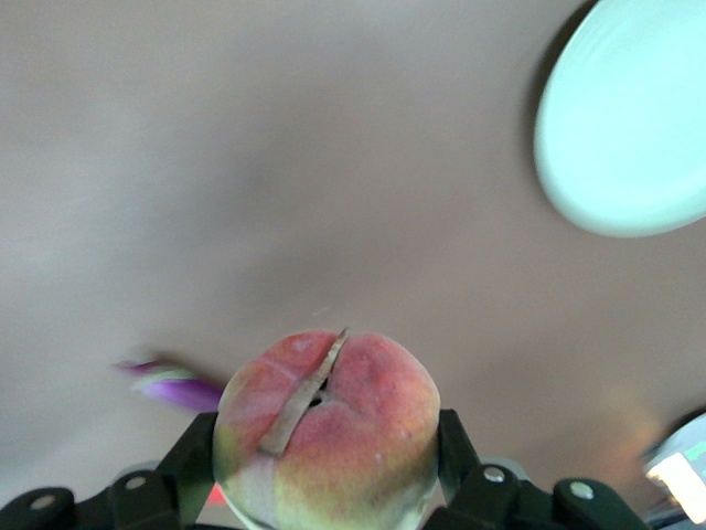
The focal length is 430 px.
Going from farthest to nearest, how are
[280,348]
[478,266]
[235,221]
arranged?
[478,266] → [235,221] → [280,348]

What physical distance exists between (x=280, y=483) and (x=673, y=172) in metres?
0.431

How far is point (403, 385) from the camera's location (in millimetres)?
133

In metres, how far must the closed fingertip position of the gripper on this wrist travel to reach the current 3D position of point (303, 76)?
0.282

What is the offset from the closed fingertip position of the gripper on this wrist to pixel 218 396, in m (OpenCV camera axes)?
(-0.153, 0.096, 0.345)

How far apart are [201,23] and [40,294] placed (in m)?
0.331

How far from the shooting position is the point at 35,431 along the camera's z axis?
1.837 feet

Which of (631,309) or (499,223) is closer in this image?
(499,223)

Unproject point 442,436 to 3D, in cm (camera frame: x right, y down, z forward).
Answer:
(2.7, 5.3, 13.2)

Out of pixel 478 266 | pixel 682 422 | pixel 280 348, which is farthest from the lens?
pixel 682 422

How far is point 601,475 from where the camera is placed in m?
0.639

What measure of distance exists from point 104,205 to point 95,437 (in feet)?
1.152

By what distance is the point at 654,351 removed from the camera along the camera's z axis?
0.508 metres

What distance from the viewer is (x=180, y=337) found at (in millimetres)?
484

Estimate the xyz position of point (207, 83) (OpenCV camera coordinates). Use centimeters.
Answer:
(-12.0, -14.9, 34.5)

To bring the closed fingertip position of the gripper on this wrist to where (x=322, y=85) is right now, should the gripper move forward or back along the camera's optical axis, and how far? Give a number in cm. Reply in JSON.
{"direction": "forward", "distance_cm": 18.4}

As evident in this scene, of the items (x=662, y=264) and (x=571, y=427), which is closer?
(x=662, y=264)

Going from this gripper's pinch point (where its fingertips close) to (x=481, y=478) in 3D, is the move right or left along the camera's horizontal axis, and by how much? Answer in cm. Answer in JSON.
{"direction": "right", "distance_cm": 4.2}

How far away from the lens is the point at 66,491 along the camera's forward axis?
104mm

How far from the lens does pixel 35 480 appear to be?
0.615 metres

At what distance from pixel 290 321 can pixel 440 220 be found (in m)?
0.197

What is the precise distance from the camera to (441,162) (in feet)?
1.257

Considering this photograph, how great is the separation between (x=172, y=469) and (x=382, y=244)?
12.95 inches

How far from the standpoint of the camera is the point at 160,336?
0.483 m

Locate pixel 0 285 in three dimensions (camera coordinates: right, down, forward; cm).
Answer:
(-37.2, 2.0, 44.3)

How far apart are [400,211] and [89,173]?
0.286 m

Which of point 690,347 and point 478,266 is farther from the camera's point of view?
point 690,347
